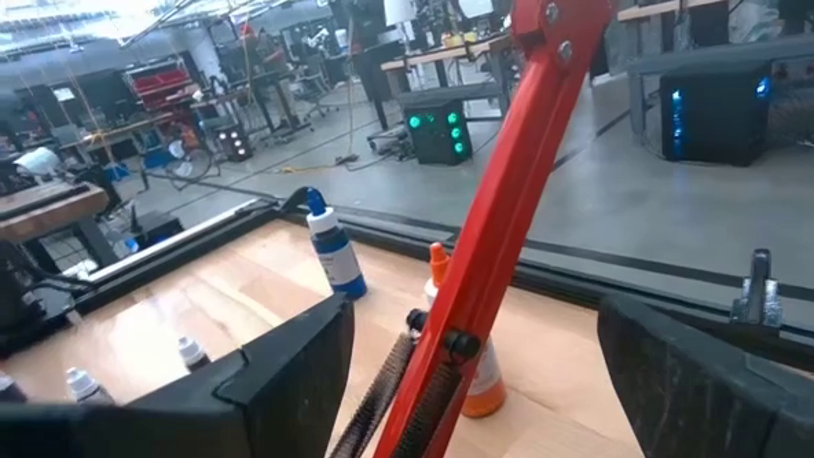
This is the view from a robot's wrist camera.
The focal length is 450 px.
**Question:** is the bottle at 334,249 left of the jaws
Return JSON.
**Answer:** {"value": true}

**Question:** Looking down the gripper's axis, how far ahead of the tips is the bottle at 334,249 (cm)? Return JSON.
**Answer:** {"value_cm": 30.8}

